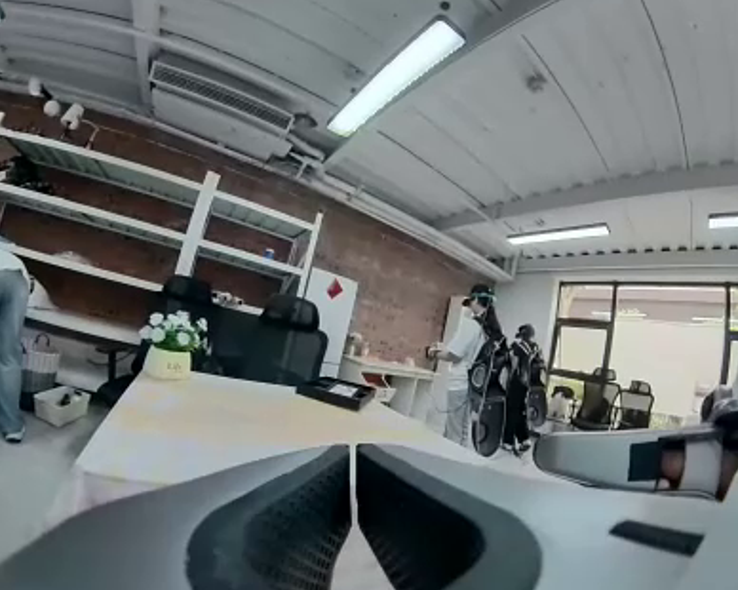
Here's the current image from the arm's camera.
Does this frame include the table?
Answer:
yep
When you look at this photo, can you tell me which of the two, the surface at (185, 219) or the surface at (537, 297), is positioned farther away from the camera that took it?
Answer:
the surface at (537, 297)
